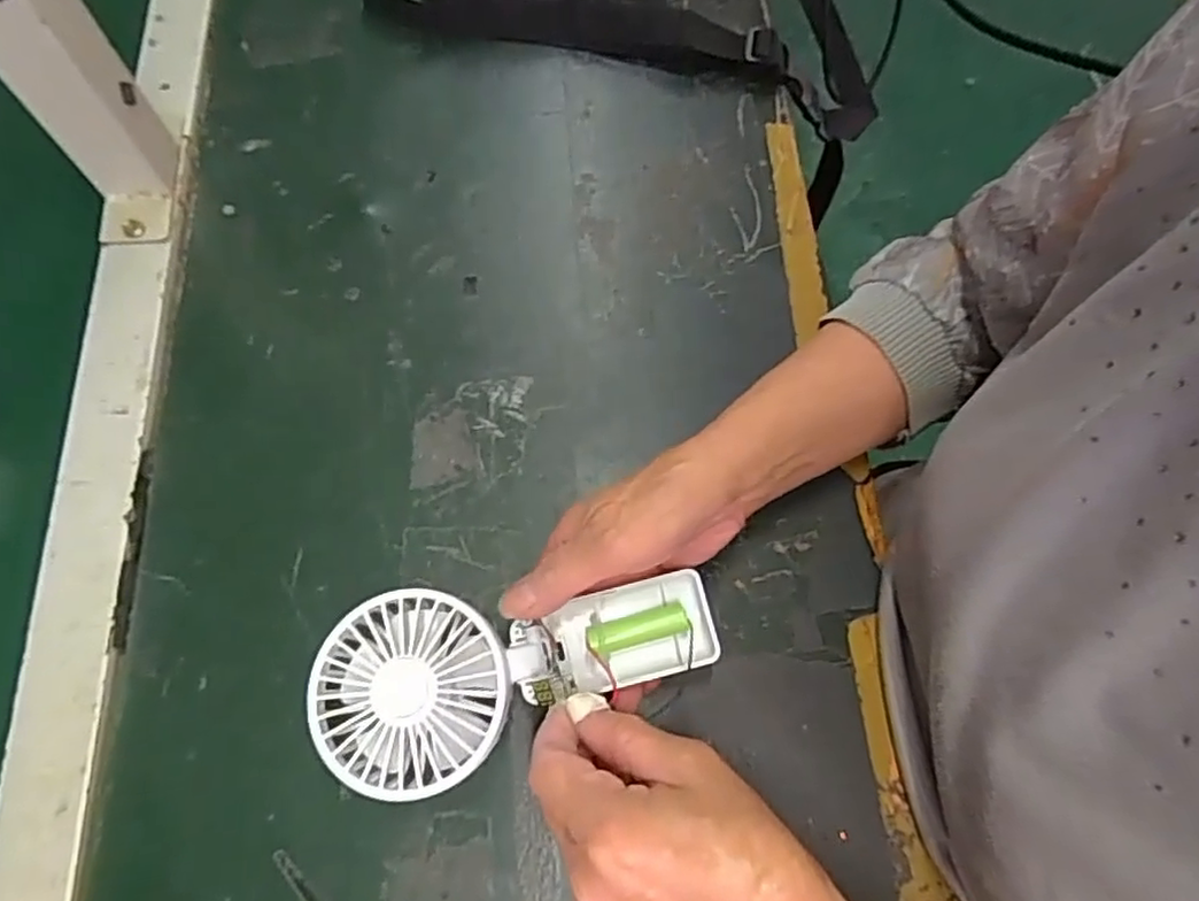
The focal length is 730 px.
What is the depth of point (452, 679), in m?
0.320
